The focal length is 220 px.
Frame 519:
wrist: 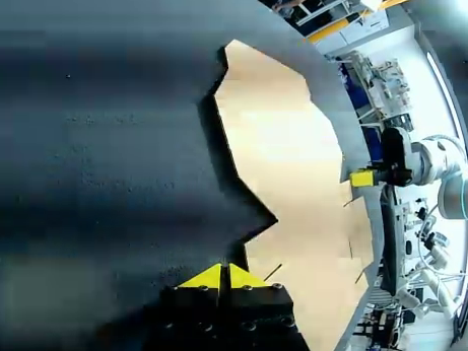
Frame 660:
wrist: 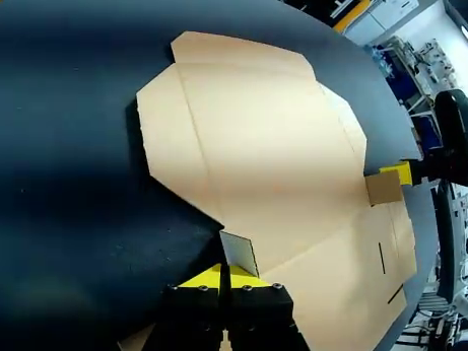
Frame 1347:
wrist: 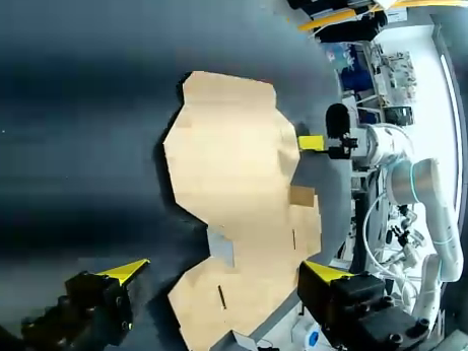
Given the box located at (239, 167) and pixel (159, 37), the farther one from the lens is the box located at (239, 167).
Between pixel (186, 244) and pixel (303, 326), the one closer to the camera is pixel (186, 244).
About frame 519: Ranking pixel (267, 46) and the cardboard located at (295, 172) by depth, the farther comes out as pixel (267, 46).
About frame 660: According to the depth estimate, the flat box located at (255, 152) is 16.1 centimeters from the camera.
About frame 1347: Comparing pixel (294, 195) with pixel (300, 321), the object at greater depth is pixel (300, 321).
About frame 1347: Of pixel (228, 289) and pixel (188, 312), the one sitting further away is pixel (228, 289).
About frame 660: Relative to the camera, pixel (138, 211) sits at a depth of 11.4 centimeters.
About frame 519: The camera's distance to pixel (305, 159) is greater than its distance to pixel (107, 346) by 17.0 centimeters.
